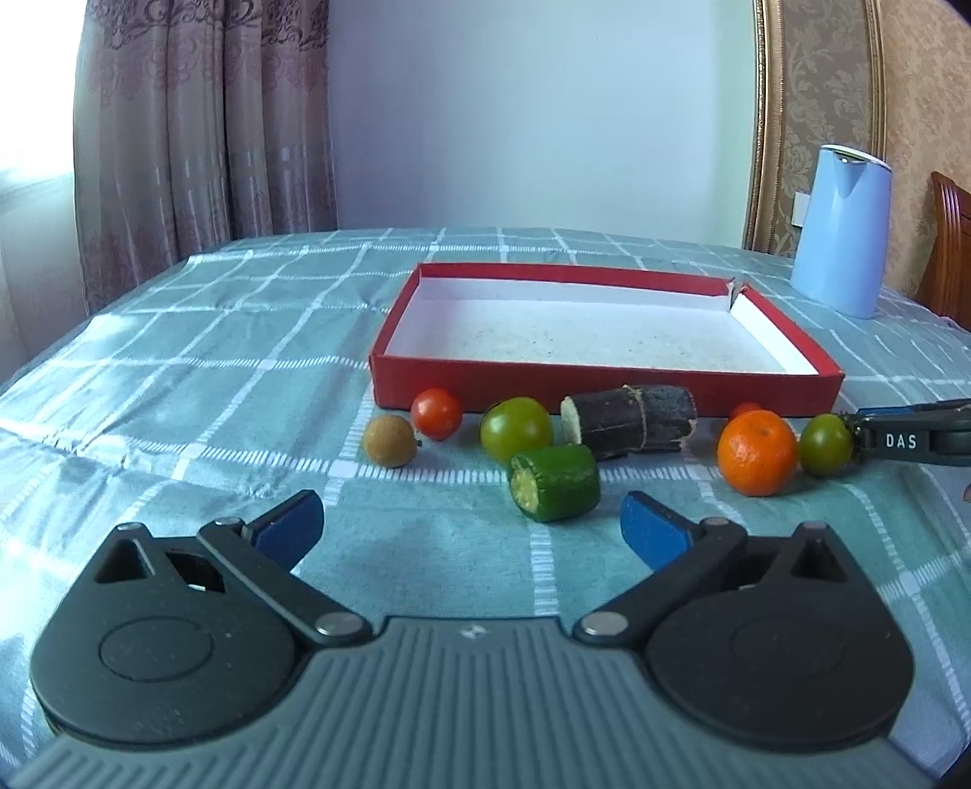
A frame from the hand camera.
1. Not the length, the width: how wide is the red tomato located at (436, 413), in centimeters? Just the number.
2.8
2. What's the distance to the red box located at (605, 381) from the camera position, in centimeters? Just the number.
23.9
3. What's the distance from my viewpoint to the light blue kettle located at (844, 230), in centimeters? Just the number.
43.7
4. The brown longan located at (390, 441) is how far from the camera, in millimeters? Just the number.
210
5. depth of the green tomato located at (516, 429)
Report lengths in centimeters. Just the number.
20.8
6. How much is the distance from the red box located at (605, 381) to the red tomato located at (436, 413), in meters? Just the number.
0.092
